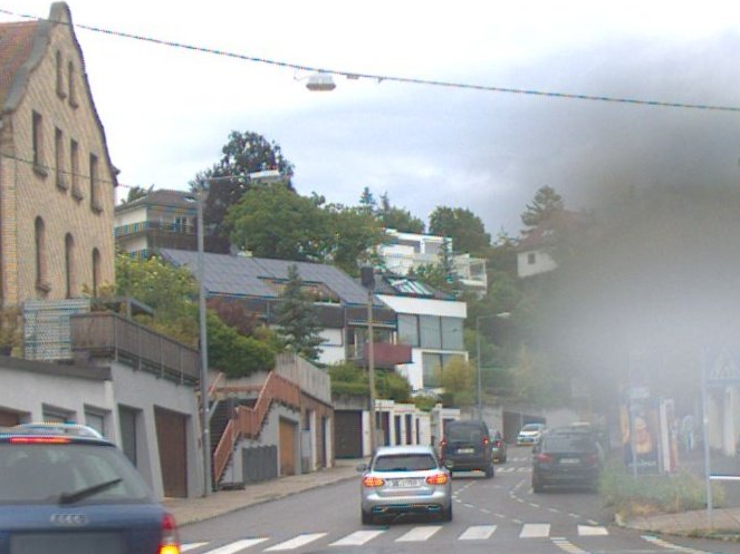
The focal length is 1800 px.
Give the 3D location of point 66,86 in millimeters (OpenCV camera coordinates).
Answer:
(-9516, -5701, 58446)

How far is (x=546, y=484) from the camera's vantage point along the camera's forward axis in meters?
46.6

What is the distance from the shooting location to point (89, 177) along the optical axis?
60.3 meters

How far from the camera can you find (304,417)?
6978 cm

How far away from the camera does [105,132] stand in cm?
6230

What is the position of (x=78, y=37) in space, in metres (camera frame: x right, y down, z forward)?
(-9.31, -7.29, 59.62)

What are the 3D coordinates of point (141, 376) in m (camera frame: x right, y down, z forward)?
(-5.76, 2.43, 46.20)

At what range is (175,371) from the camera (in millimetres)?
49274

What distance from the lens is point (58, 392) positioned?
38902 millimetres

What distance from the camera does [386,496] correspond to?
3397 cm

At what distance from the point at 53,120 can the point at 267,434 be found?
12.4 metres

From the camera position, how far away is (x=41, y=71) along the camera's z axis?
55863 millimetres

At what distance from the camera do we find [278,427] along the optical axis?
2516 inches
